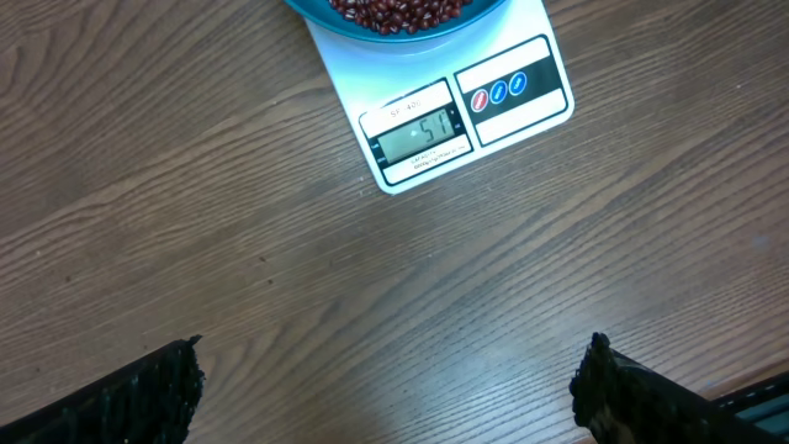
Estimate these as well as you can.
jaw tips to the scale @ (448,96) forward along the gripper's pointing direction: 0.22 m
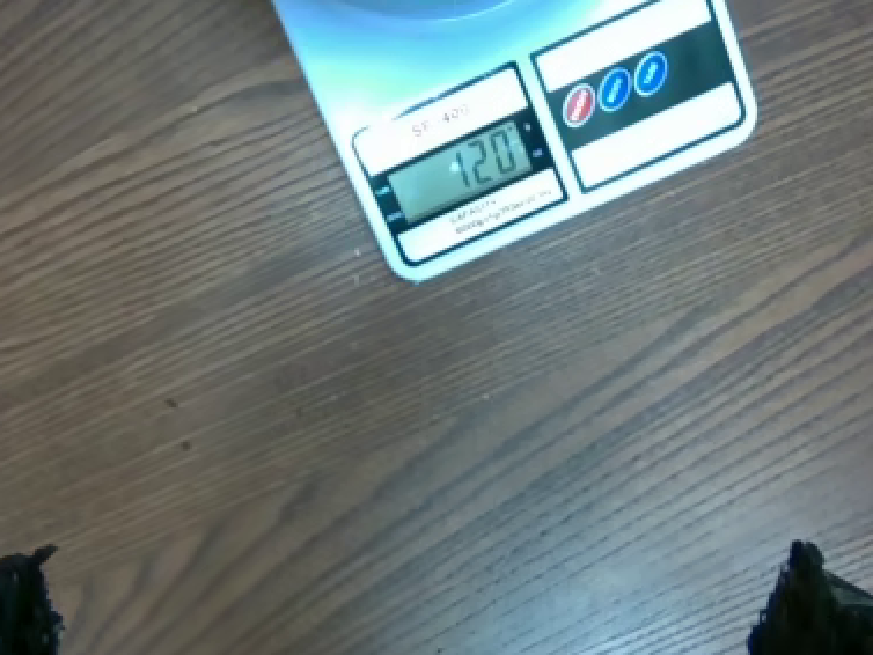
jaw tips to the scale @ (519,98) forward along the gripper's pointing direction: 0.22 m
